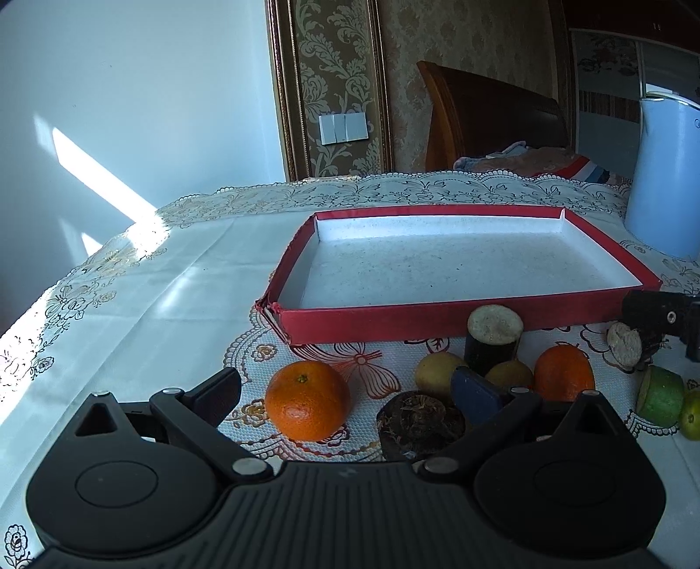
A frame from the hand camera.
the orange @ (307,396) to the green fruit @ (433,370) dist (inches) = 3
the shallow red cardboard tray depth from viewpoint (inches) = 8
camera range to the orange @ (307,396) (inches) = 6
